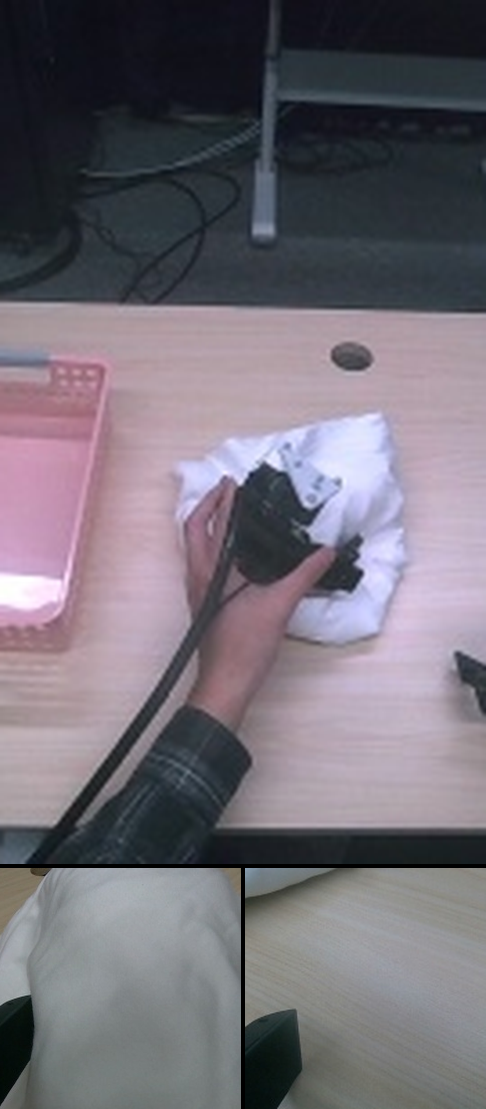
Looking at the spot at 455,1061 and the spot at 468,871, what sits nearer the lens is the spot at 455,1061.
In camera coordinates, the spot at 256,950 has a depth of 13 cm.
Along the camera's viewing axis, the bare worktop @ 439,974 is 11 cm out.
